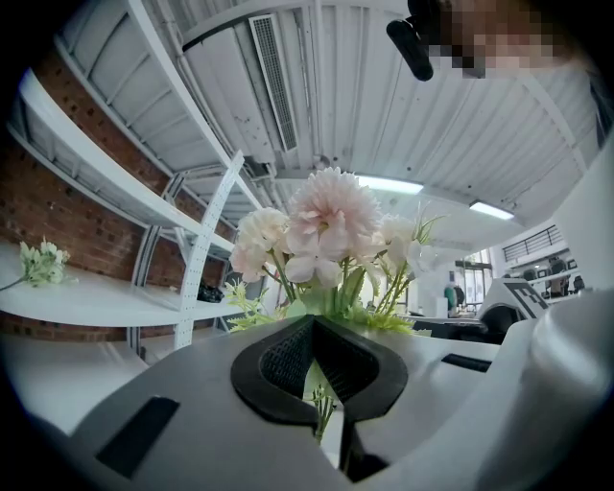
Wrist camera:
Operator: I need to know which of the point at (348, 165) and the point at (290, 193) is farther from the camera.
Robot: the point at (290, 193)
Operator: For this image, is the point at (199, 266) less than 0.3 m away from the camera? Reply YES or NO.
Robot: NO
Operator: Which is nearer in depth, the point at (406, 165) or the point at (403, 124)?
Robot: the point at (403, 124)
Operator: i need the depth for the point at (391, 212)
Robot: 2.63 m
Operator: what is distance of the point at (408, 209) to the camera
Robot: 2.42 m
